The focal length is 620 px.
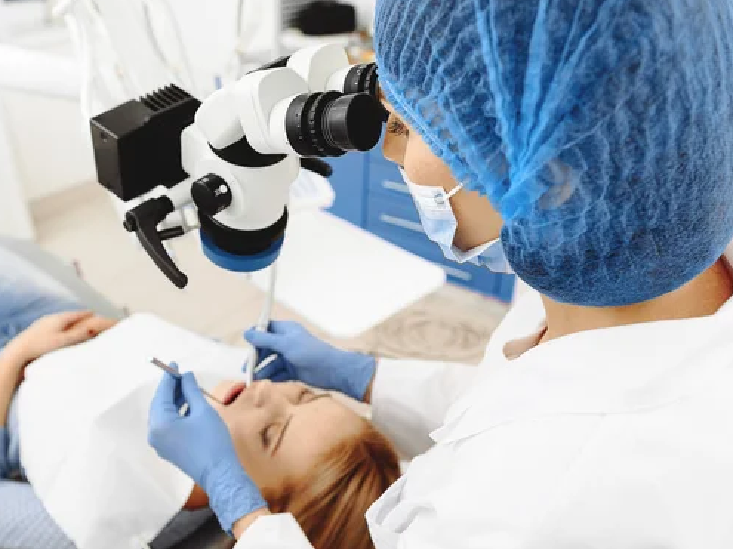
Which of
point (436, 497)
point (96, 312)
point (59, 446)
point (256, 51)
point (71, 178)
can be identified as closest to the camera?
point (436, 497)

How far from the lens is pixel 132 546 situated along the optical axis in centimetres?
109

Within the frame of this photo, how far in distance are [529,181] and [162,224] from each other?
464 mm

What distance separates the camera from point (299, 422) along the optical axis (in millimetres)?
1188

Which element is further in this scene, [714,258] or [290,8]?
[290,8]

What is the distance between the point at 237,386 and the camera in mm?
1272

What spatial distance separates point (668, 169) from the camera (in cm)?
51

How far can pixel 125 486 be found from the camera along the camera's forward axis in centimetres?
112

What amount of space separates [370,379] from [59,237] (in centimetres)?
235

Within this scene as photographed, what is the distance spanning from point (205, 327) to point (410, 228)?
966mm

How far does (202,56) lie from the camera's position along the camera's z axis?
2.84 m

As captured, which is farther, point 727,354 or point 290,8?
point 290,8

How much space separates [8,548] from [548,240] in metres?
1.05

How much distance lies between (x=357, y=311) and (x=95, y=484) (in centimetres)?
57

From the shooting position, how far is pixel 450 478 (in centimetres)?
68

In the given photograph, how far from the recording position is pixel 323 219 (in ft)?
5.20

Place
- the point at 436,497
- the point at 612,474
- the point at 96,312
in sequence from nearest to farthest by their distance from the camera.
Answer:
the point at 612,474
the point at 436,497
the point at 96,312

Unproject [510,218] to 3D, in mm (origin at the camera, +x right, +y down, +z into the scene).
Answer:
(136, -53, 581)

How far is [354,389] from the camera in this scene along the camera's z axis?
126cm

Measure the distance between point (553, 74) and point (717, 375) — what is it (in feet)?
1.13

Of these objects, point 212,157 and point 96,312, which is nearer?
point 212,157

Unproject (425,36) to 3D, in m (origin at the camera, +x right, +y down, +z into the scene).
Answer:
(0.05, -0.21, 0.55)

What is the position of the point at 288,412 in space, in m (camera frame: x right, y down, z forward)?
(-0.15, 0.27, 1.22)
